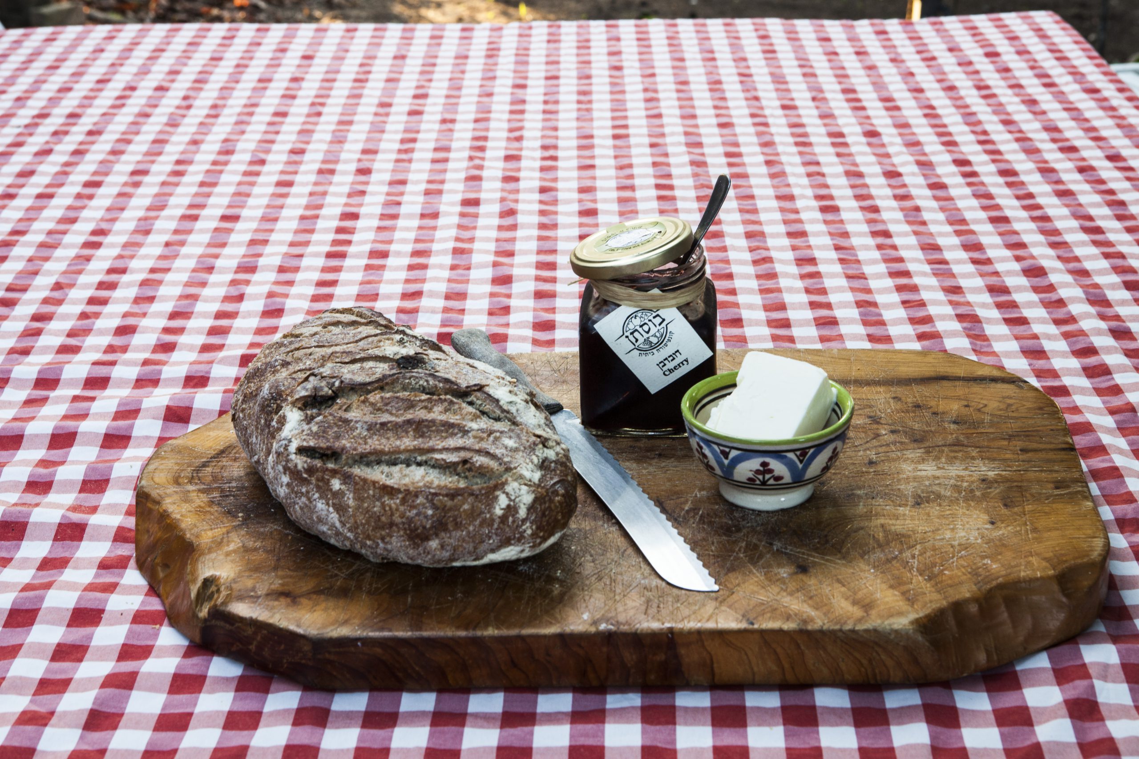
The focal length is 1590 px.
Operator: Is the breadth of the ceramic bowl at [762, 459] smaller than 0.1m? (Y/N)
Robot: Y
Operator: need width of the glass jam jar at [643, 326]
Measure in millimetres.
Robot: 80mm
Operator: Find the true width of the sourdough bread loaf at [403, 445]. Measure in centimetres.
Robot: 11.7cm
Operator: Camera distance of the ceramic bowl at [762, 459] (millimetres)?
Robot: 853mm
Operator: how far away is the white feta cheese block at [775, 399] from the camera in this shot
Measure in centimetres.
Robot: 85.7cm
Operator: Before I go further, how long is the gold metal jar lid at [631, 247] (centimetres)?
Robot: 7.2cm
